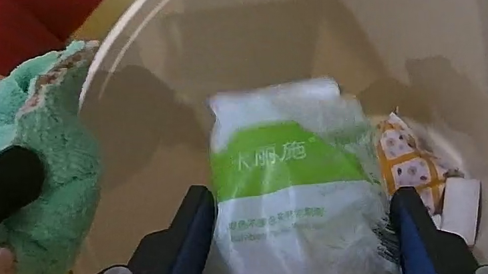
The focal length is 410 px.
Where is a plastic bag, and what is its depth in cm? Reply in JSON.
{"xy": [300, 244], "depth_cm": 9.2}
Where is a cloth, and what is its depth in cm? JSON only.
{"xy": [15, 19], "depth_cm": 24.4}
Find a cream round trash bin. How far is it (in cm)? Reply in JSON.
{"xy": [386, 1], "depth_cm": 26.6}
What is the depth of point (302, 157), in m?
0.102
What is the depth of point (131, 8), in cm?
25.4
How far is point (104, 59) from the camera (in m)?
0.243
